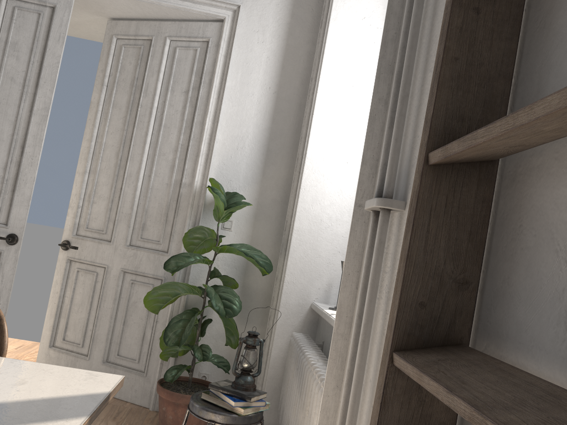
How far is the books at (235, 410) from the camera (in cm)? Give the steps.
Endpoints: (201, 395), (268, 409)
True size ≈ 30.2 cm
Size in the image = sqrt((268 - 201)^2 + (409 - 395)^2) = 68 px
Focal length ≈ 490 px
Distance = focal length * true size / size in the image = 490 * 30.2 / 68 = 217.6 cm
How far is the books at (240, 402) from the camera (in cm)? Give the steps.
Endpoints: (211, 392), (266, 403)
True size ≈ 24.8 cm
Size in the image = sqrt((266 - 211)^2 + (403 - 392)^2) = 56 px
Distance = focal length * true size / size in the image = 490 * 24.8 / 56 = 217.0 cm
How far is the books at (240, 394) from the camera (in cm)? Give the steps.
Endpoints: (211, 382), (262, 398)
True size ≈ 23.6 cm
Size in the image = sqrt((262 - 211)^2 + (398 - 382)^2) = 53 px
Distance = focal length * true size / size in the image = 490 * 23.6 / 53 = 218.2 cm
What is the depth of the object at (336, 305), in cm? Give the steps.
Endpoints: (344, 261), (331, 310)
True size ≈ 29.6 cm
Size in the image = sqrt((344 - 331)^2 + (310 - 261)^2) = 51 px
Distance = focal length * true size / size in the image = 490 * 29.6 / 51 = 284.4 cm
